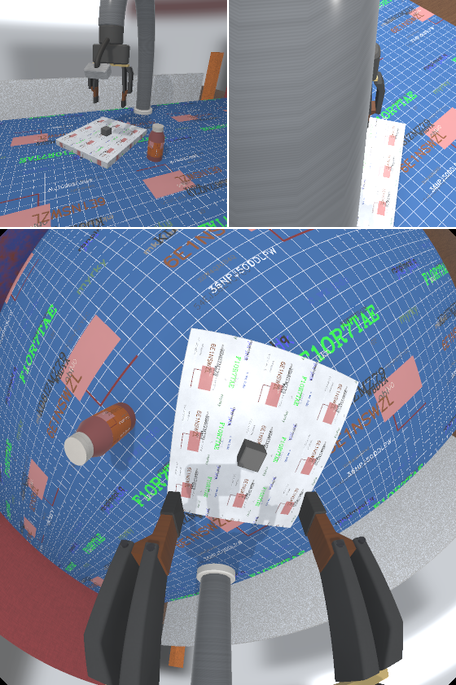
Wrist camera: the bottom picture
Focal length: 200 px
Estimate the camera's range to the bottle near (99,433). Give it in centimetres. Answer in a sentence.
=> Relative to the camera, the bottle near (99,433) sits at a depth of 16.6 cm.
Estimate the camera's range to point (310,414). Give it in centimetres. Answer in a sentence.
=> Relative to the camera, point (310,414) sits at a depth of 21.4 cm.
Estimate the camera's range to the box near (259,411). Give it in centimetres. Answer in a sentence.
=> Relative to the camera, the box near (259,411) sits at a depth of 21.4 cm.
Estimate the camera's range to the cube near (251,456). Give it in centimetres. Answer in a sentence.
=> Relative to the camera, the cube near (251,456) sits at a depth of 21.2 cm.
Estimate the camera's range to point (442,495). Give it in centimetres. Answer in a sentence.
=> Relative to the camera, point (442,495) sits at a depth of 32.6 cm.
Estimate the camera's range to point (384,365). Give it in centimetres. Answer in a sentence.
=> Relative to the camera, point (384,365) sits at a depth of 19.5 cm.
